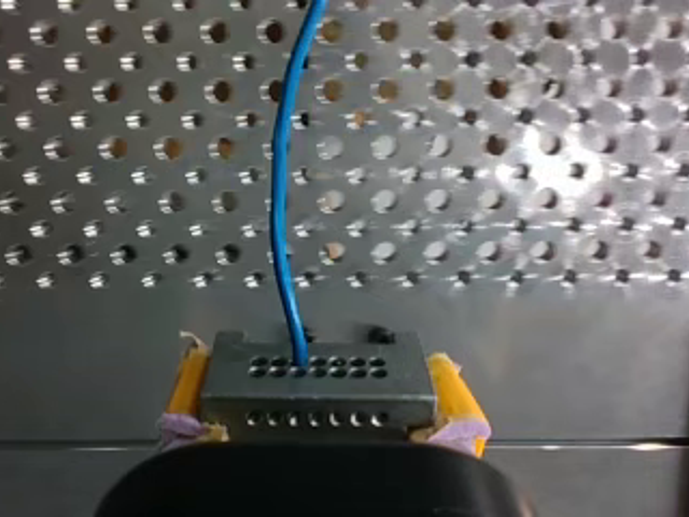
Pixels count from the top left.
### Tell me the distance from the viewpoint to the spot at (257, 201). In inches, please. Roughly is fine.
10 in

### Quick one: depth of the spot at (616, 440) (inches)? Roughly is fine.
11 in

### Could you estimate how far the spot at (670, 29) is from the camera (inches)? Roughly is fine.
9 in

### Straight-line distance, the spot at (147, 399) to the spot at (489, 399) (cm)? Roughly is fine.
14 cm

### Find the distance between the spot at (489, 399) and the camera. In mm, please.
263 mm

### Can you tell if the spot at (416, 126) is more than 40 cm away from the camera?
no

